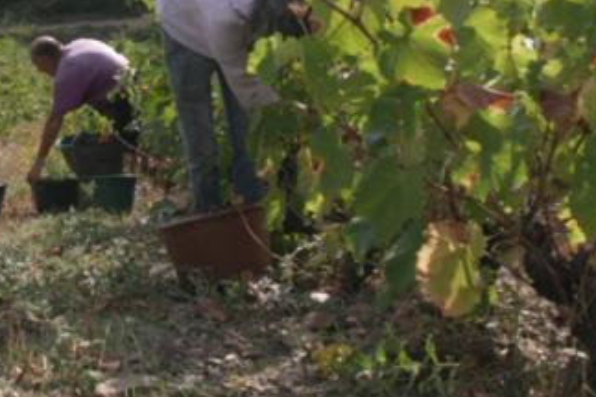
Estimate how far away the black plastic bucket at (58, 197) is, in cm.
481.2
